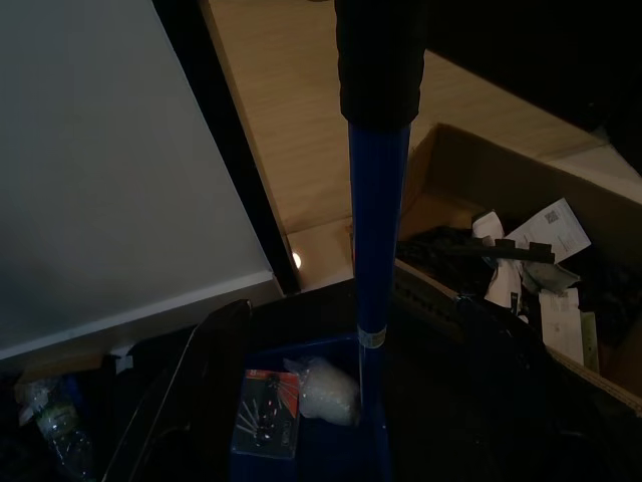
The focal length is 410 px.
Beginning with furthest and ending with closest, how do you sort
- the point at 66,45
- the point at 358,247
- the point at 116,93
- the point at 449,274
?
the point at 449,274, the point at 116,93, the point at 66,45, the point at 358,247

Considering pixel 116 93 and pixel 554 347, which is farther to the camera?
pixel 554 347

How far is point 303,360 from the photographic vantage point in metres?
0.624

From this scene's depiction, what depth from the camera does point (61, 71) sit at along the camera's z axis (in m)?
0.341

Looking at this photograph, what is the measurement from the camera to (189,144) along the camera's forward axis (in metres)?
0.434

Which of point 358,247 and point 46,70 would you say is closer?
point 358,247

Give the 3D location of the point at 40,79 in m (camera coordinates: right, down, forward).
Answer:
(-0.234, -0.133, 0.342)

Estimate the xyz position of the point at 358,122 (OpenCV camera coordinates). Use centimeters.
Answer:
(1.0, -3.0, 10.5)

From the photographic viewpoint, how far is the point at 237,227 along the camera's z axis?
22.26 inches

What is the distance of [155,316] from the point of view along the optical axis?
2.205 ft

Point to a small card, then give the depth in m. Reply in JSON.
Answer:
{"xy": [263, 425], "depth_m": 0.605}

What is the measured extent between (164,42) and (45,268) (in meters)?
0.354

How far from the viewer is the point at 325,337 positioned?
0.629m

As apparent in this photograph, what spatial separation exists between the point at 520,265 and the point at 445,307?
162mm

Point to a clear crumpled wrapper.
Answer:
(326, 390)

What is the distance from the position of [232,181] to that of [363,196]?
1.226 ft

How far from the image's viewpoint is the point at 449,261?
676 millimetres

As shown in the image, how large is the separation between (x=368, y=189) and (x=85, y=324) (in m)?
0.679

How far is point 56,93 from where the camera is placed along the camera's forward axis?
0.354 m
